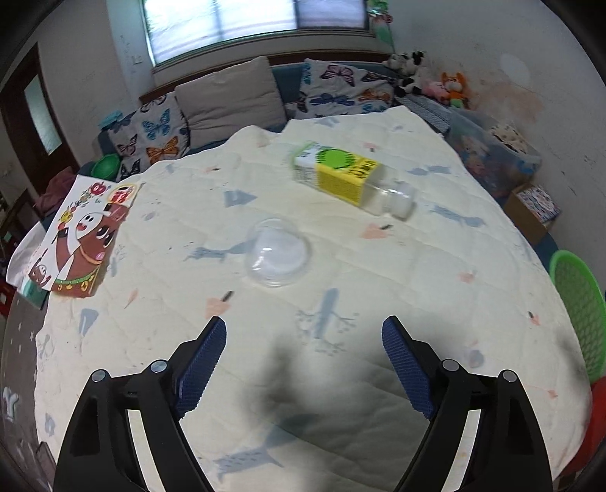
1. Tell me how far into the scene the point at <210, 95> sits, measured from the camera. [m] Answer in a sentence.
Relative to the camera, the point at <210, 95> sits at a depth of 1.043 m.
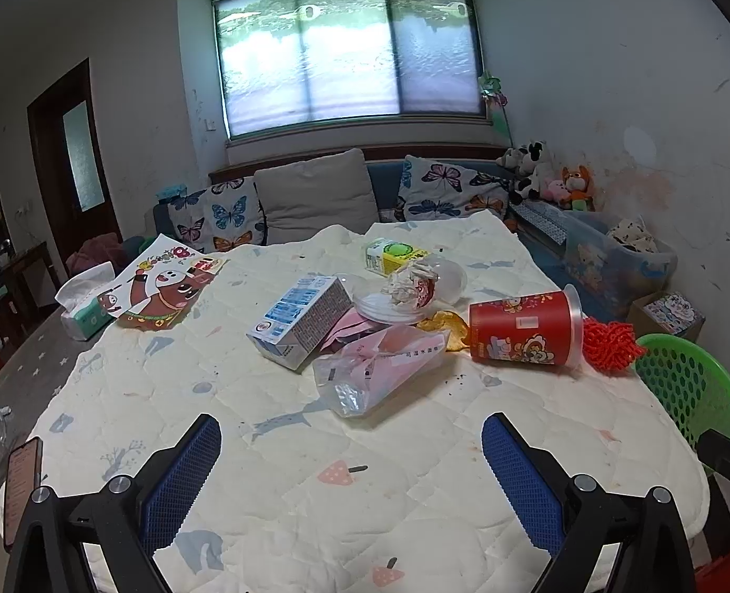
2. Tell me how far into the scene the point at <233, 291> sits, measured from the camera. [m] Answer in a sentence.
Relative to the camera, the point at <233, 291> sits at a depth of 0.520 m.
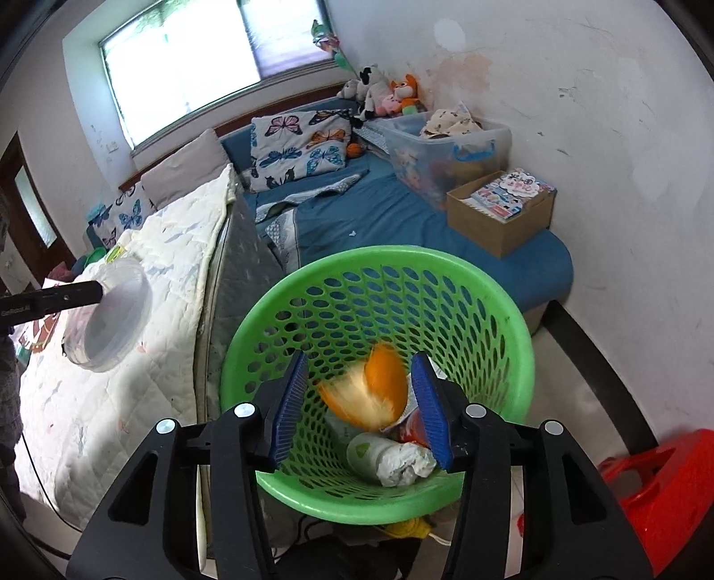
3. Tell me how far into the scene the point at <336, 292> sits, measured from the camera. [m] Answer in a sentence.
Relative to the camera, the point at <336, 292> sits at a depth of 0.331 m.
